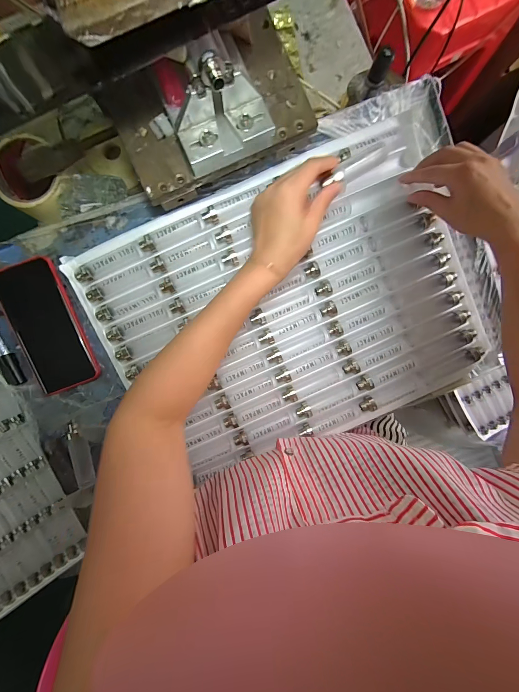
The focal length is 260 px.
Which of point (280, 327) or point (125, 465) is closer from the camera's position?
point (125, 465)

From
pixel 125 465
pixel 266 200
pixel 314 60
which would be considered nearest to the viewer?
pixel 125 465

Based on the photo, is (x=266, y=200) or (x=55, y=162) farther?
(x=55, y=162)

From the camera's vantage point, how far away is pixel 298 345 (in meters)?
0.336

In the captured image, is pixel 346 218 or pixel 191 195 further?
pixel 346 218

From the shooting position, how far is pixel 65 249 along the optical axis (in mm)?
334

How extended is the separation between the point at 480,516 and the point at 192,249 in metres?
0.351

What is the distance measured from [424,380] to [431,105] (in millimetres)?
353

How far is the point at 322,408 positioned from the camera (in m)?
0.345

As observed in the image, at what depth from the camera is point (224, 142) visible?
27.1 cm

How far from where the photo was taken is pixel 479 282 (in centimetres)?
35.9

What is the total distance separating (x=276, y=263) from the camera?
257mm

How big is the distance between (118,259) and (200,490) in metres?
0.304

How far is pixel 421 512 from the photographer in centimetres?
16.4

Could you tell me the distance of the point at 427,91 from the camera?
1.087 ft

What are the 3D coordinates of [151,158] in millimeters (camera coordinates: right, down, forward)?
(-114, -199, 281)

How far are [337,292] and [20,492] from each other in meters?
0.653

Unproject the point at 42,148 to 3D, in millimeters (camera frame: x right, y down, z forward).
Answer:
(-245, -223, 299)

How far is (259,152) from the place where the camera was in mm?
285

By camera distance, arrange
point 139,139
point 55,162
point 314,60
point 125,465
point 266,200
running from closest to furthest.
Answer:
1. point 125,465
2. point 266,200
3. point 139,139
4. point 55,162
5. point 314,60

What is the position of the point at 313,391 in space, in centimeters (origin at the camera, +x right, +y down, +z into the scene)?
(7.1, 6.0, 34.6)

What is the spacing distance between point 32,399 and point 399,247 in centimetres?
50.7

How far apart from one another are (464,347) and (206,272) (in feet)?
1.174
